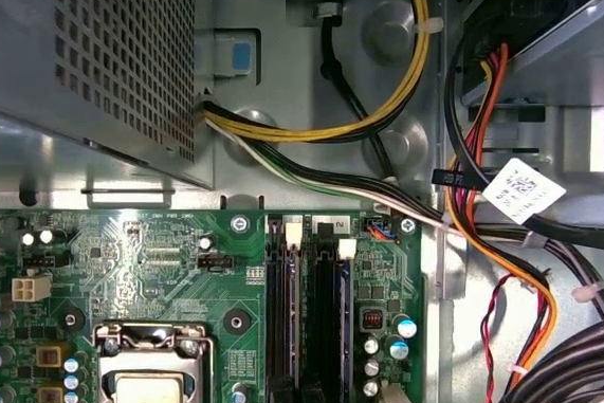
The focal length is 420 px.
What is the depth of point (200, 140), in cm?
16.3
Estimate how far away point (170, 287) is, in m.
0.185
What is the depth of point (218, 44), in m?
0.193
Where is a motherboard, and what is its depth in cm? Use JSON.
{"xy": [97, 330], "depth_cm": 18.2}
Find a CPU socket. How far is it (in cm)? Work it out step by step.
Location: (157, 367)
Edge pixels: (98, 392), (212, 386)
Size in the image = √((212 − 98)² + (392 − 386)²) = 114 px
Real size ≈ 4.9 cm
Distance = focal length × real size / size in the image = 420 × 4.9 / 114 = 18.1 cm
